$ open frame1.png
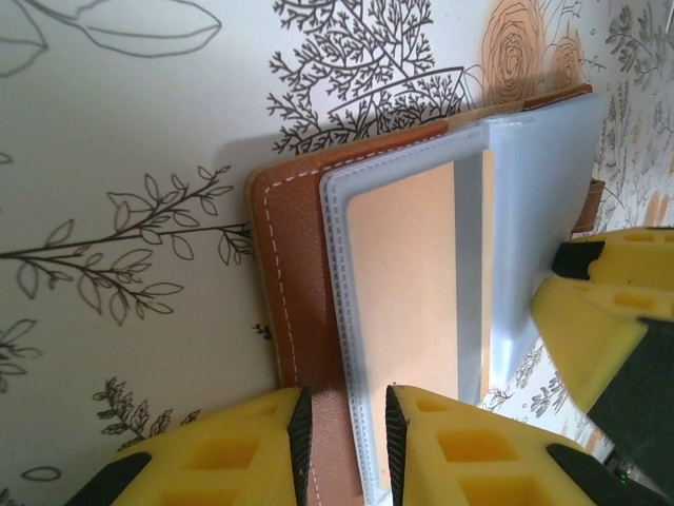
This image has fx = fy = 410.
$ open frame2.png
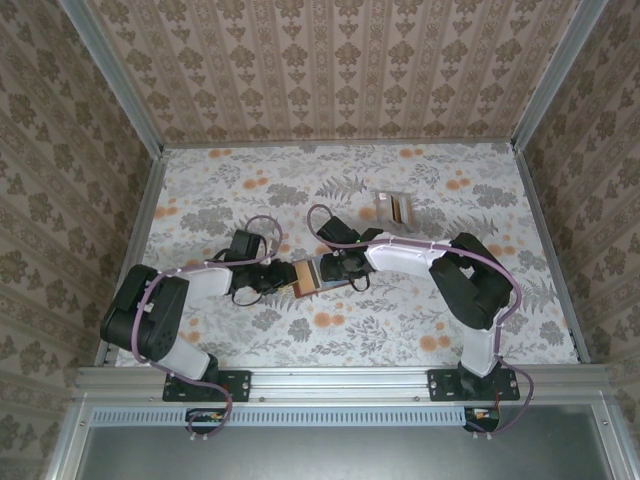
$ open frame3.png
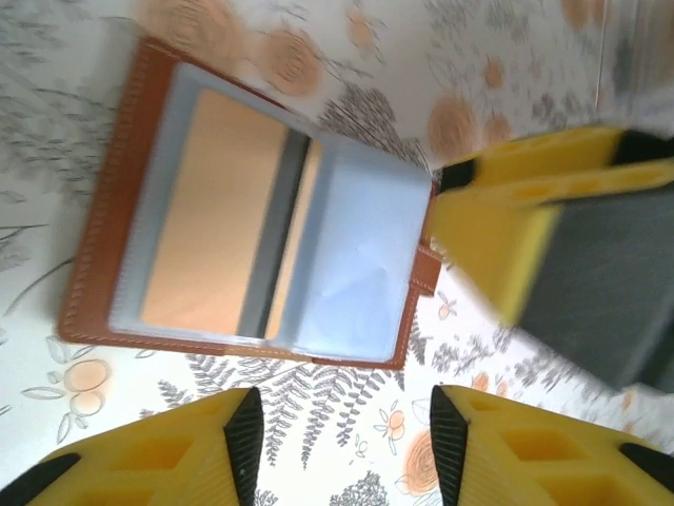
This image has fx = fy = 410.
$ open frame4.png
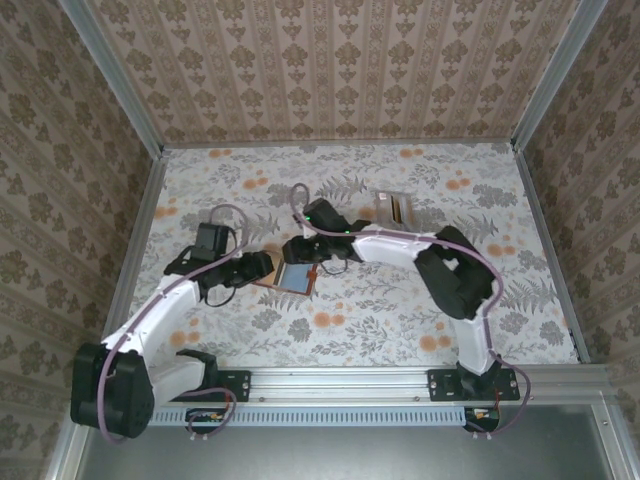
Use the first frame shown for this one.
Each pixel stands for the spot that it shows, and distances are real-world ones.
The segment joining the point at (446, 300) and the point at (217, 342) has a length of 6.4 centimeters.
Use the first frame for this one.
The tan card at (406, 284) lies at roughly 9.9 centimeters from the camera.
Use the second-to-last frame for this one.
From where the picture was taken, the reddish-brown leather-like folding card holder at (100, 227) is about 13.1 centimeters away.
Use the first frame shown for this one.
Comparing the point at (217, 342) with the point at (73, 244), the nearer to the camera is the point at (73, 244).
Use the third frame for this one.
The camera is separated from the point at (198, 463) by 6.0 centimeters.
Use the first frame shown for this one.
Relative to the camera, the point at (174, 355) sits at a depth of 7.4 centimeters.
